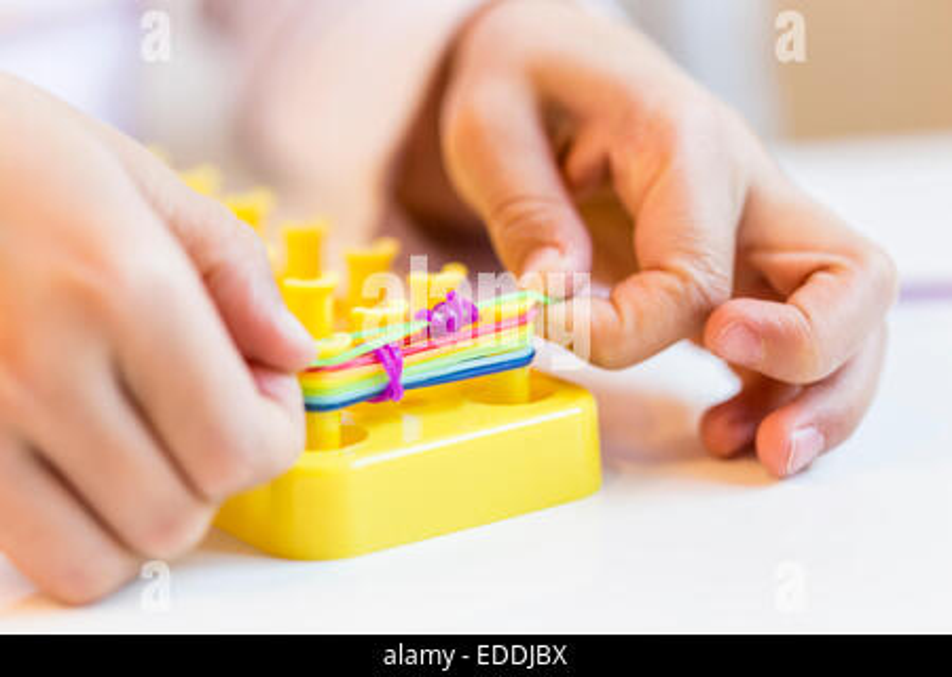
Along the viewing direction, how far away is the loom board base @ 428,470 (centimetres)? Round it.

29 cm

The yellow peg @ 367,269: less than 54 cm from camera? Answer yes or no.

yes

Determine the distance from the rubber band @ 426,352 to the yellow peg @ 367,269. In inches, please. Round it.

2 in

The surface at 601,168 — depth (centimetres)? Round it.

37 cm

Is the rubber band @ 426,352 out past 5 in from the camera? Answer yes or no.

yes

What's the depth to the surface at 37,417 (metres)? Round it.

0.25 m

